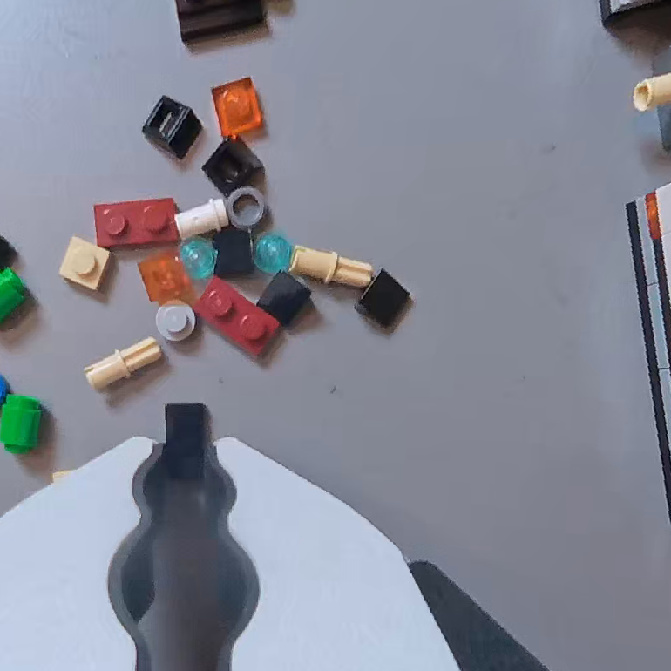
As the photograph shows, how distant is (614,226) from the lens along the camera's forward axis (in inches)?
6.23

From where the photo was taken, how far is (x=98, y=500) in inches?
3.91

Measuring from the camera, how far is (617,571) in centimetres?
15.3

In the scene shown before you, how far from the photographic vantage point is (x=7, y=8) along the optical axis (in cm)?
14.4

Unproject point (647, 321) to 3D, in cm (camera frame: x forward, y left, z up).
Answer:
(15.6, -5.7, -0.1)

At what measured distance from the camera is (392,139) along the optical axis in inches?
6.04

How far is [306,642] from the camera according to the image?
3.06 inches

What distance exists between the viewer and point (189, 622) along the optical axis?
139mm

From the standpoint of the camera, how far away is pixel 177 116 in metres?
0.15

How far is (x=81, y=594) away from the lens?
7.9 cm
